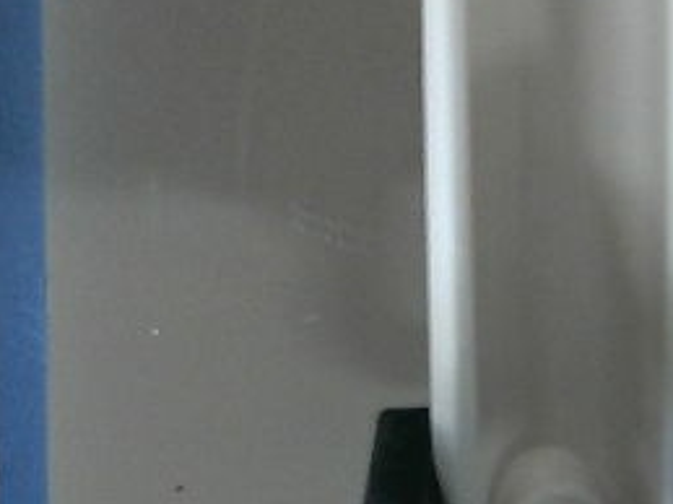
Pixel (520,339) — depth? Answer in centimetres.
14.7 centimetres or so.

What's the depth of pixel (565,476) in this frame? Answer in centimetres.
14.7 centimetres from the camera.

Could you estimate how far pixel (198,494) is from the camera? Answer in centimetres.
Pixel (198,494) sits about 24.0 centimetres away.

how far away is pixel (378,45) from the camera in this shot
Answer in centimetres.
20.5 centimetres, roughly.

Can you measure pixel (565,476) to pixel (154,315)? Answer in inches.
I get 3.9 inches.

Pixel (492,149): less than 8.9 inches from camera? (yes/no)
yes

